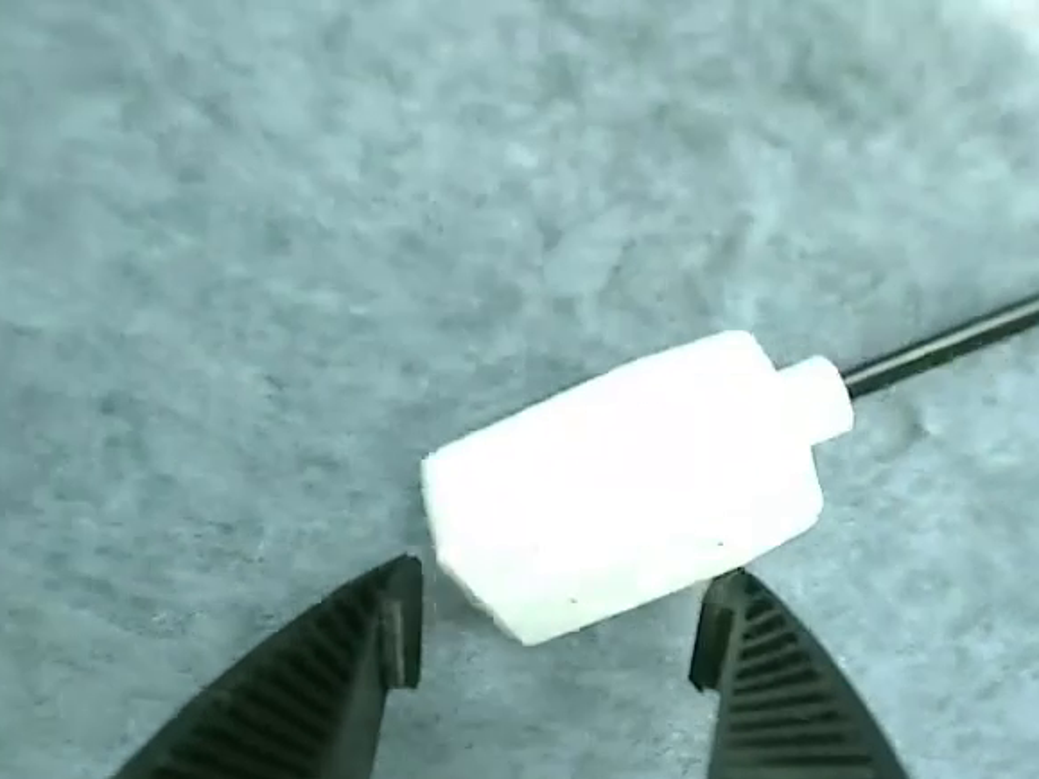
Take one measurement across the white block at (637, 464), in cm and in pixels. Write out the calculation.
True size: about 3.2 cm
Endpoints: (603, 377), (686, 585)
Size in the image = sqrt((686 - 603)^2 + (585 - 377)^2) = 224 px
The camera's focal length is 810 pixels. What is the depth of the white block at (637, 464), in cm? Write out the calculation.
Depth = focal length * true size / size in the image = 810 * 3.2 / 224 = 11.6 cm
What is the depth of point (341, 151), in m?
0.102
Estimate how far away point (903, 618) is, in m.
0.149
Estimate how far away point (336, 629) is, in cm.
10.5
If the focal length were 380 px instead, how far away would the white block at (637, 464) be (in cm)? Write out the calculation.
Depth = focal length * true size / size in the image = 380 * 3.2 / 224 = 5.4 cm
